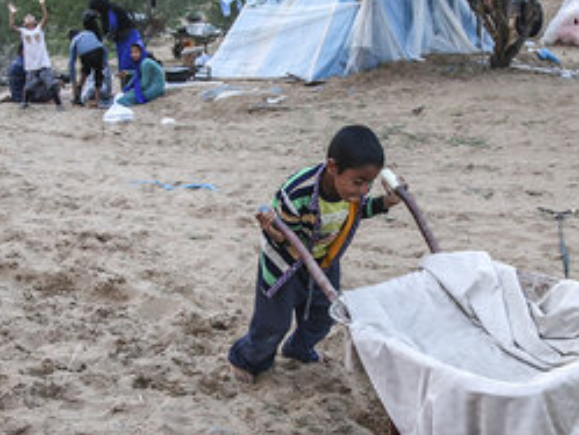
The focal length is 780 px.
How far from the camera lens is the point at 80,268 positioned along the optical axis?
4.29 meters

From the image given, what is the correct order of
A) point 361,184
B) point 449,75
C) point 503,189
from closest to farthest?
1. point 361,184
2. point 503,189
3. point 449,75

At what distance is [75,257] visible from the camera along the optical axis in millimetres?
4489

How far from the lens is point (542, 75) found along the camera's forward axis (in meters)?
9.93

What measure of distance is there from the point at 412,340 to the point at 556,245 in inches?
94.2

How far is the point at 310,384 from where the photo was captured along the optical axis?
3205mm

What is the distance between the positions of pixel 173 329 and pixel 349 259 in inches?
53.2

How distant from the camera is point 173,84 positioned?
36.9ft

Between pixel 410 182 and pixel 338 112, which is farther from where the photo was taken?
pixel 338 112

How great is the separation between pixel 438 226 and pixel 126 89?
6.17 meters

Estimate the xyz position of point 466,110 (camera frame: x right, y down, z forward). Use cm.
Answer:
(193, -118, 857)

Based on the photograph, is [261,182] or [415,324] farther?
[261,182]

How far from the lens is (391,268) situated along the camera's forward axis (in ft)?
14.6

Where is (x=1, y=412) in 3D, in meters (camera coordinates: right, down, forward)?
(-1.08, 0.73, 2.88)

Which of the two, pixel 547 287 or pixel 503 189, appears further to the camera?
pixel 503 189

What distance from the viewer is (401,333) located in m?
2.65

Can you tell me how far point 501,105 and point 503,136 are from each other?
1.08m

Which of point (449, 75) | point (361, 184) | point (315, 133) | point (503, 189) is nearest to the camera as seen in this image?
point (361, 184)

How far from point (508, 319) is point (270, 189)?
11.2ft

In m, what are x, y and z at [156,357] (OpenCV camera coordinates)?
(-0.58, 0.61, 3.38)

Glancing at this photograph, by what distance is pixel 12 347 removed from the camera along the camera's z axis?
11.2 feet

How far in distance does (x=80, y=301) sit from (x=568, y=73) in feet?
26.8

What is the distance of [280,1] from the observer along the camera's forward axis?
1155 cm
